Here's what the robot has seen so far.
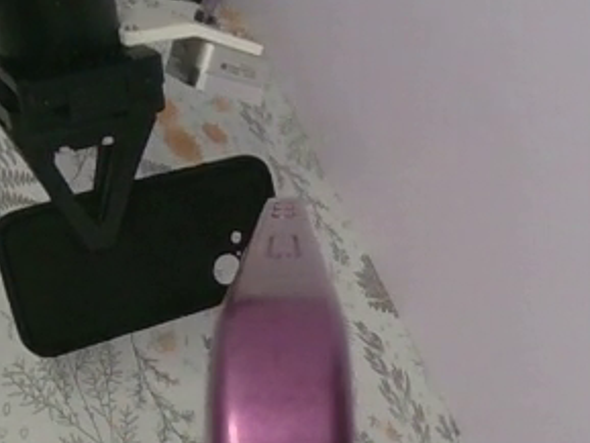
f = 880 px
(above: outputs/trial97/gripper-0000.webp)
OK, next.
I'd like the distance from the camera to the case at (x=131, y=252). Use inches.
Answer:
17.7
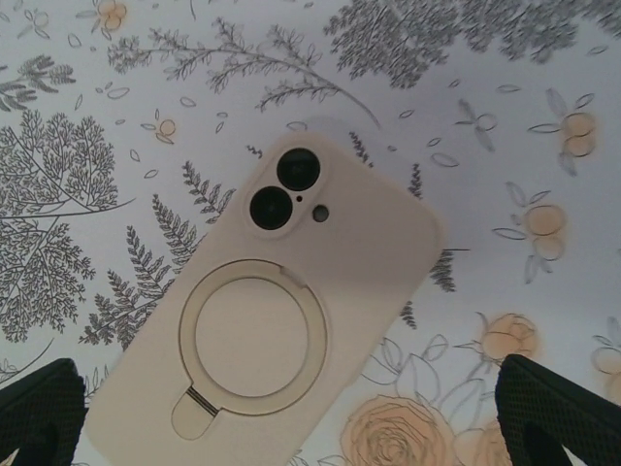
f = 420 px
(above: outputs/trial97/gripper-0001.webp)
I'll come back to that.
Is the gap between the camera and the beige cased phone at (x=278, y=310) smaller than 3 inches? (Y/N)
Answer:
N
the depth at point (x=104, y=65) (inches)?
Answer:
7.5
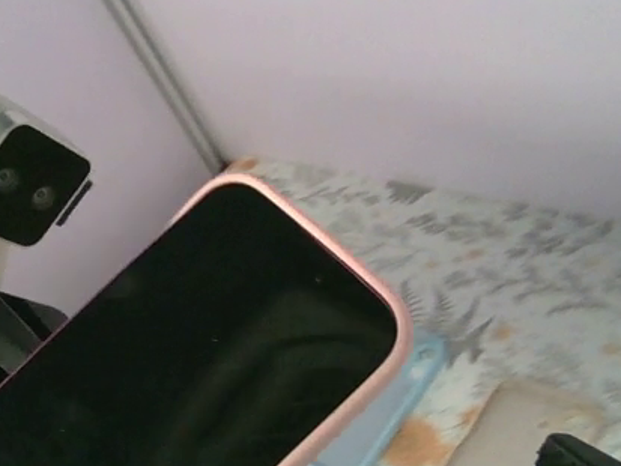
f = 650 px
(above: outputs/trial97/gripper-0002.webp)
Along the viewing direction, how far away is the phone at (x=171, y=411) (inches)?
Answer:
6.3
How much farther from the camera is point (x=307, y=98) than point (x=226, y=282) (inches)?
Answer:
22.5
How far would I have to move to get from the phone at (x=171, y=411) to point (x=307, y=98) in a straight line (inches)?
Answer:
24.1
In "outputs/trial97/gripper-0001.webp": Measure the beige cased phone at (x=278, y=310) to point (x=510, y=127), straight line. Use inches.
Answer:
4.3
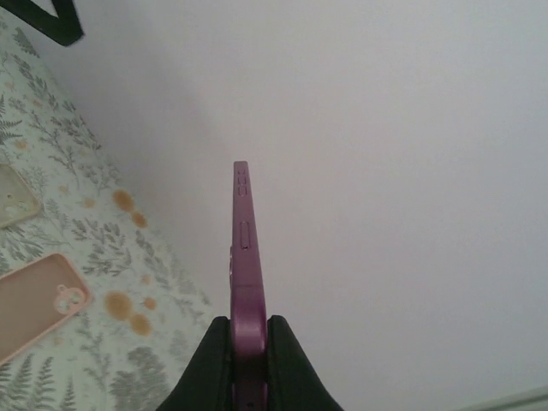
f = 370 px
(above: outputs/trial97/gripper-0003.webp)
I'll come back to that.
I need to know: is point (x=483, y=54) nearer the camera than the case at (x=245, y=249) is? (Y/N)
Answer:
N
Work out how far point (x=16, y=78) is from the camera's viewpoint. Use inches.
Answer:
20.5
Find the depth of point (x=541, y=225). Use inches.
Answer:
18.1
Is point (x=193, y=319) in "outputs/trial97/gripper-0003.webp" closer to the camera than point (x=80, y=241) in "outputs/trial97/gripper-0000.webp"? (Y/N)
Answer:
N
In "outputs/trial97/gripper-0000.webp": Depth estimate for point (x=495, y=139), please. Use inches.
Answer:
25.0
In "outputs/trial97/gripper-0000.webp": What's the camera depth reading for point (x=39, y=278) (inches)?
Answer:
16.8
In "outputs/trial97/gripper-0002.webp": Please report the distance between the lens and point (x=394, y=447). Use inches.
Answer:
20.1
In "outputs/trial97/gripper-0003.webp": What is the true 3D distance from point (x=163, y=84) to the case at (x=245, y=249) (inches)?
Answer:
19.8
